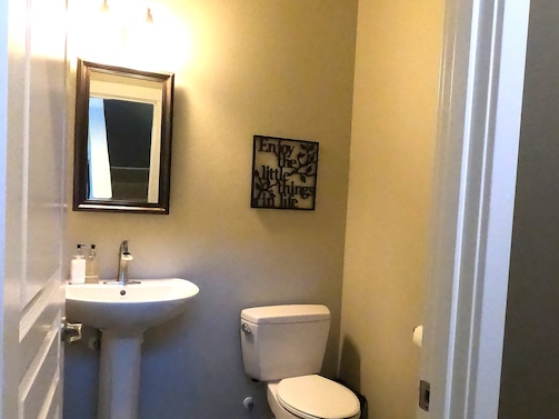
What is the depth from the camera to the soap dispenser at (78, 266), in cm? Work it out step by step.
Opposite edges: (79, 243), (77, 284)
Real span parallel to the image plane ≈ 17.0 cm
Apparent span = √((79 - 77)² + (284 - 243)²) = 41 px
Focal length ≈ 450 px
Distance from the camera = focal length · real span / apparent span = 450 · 17.0 / 41 = 186.6 cm
